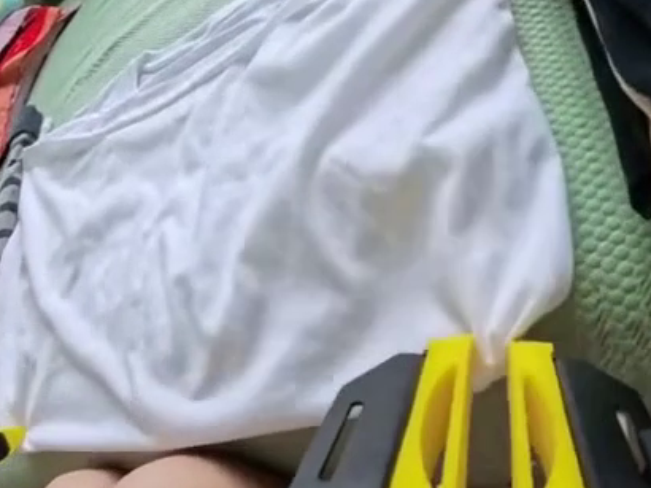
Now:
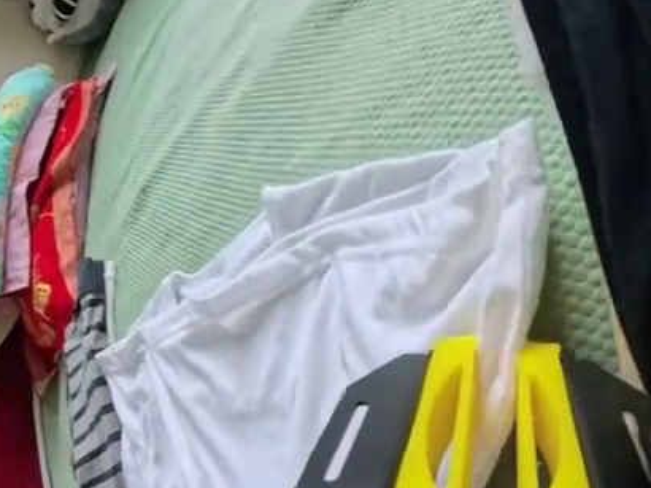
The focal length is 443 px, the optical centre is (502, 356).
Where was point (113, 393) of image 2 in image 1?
[18, 215]
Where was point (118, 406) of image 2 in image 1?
[20, 226]
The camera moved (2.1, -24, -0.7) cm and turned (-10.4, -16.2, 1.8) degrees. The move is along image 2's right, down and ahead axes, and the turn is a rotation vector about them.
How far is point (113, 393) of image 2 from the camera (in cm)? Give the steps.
In image 1: (18, 215)
Lens distortion: too large to triangulate
Depth ≈ 39.5 cm
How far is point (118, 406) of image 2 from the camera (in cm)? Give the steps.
In image 1: (20, 226)
Lens distortion: too large to triangulate
Depth ≈ 39.2 cm
